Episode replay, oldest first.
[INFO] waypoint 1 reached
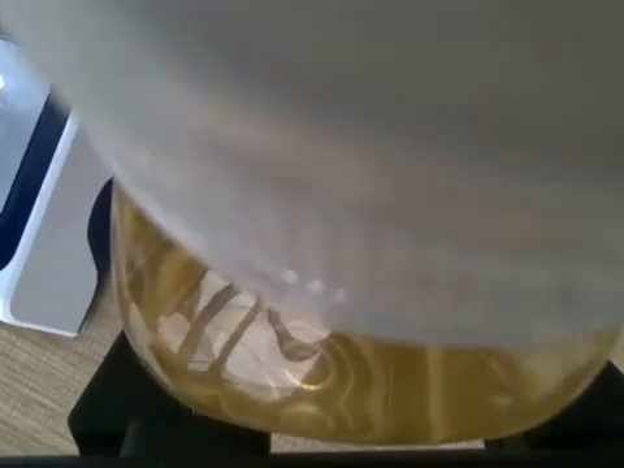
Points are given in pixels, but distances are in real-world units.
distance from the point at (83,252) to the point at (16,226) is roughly 2.8 cm
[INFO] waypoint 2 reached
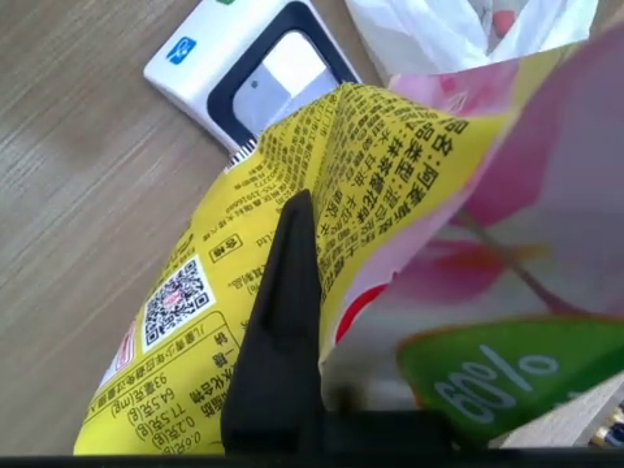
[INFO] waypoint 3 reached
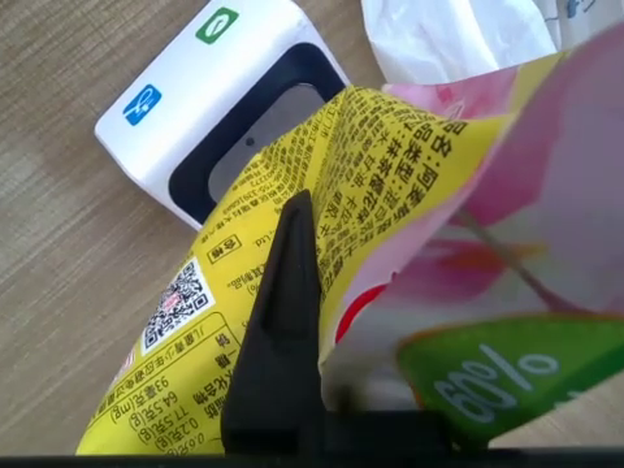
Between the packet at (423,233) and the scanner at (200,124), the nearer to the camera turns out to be the packet.
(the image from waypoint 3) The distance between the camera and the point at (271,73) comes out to 16.0 cm.
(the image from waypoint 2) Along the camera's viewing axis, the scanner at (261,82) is 24.5 cm out.
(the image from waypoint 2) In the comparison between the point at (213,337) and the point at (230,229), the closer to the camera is the point at (213,337).
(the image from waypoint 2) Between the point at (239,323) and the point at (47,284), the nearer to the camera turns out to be the point at (239,323).
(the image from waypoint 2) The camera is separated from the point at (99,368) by 34.9 cm.
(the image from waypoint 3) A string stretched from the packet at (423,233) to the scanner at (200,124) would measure 12.2 cm.
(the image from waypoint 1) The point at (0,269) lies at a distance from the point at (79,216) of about 3.1 cm.
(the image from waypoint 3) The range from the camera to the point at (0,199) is 18.2 cm.
